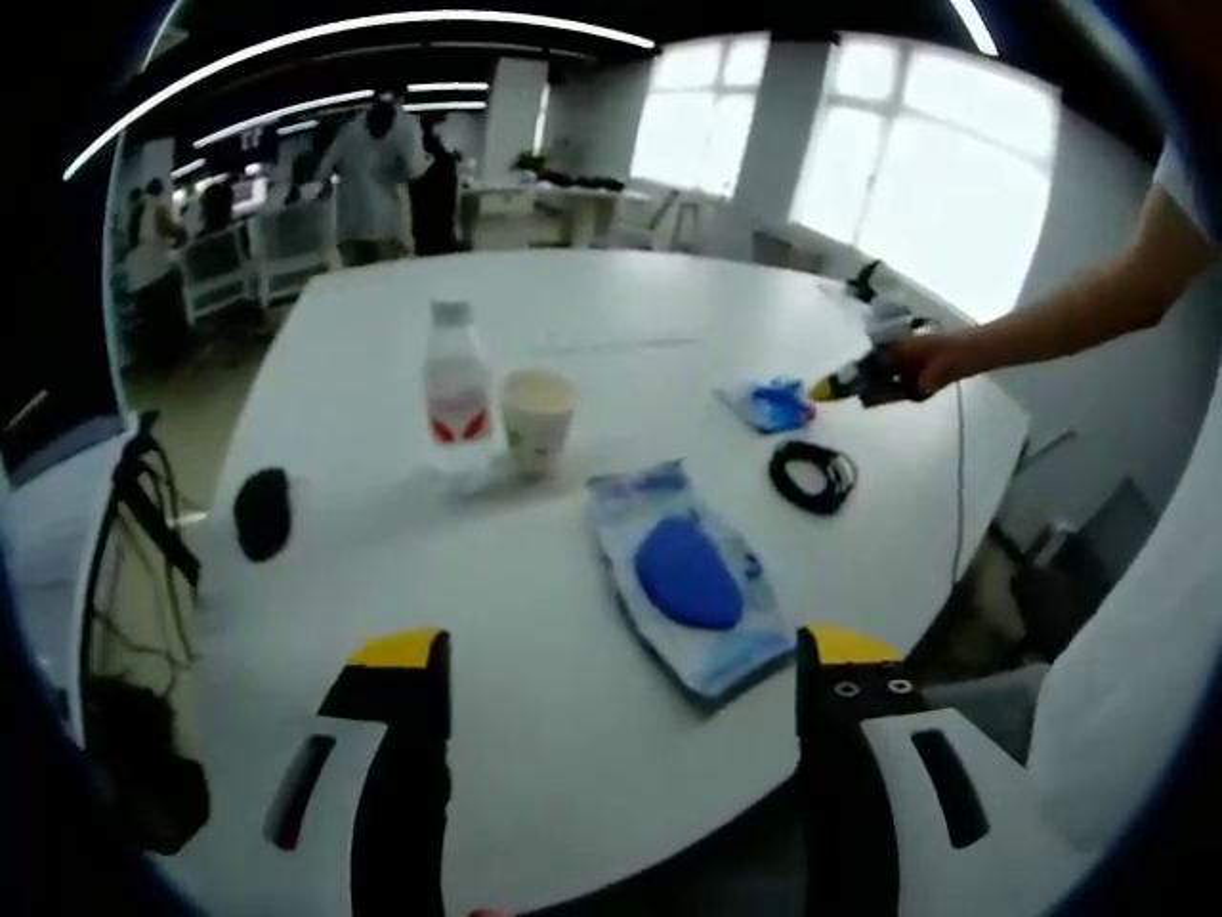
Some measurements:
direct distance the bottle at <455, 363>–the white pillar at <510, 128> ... 587.8 cm.
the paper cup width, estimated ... 5.6 cm.
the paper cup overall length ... 9.5 cm.
